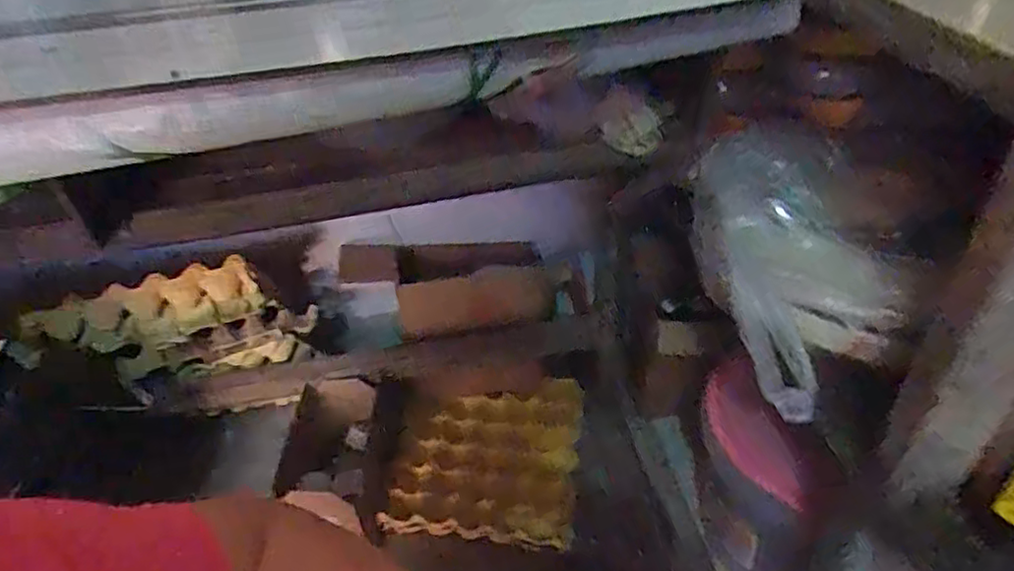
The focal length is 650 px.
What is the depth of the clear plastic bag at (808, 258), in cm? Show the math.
Endpoints: (754, 125), (879, 361)
Physical size ~ 24.6 cm
Size in the image = sqrt((879 - 754)**2 + (361 - 125)**2) = 267 px
Depth = focal length * physical size / size in the image = 650 * 24.6 / 267 = 59.9 cm
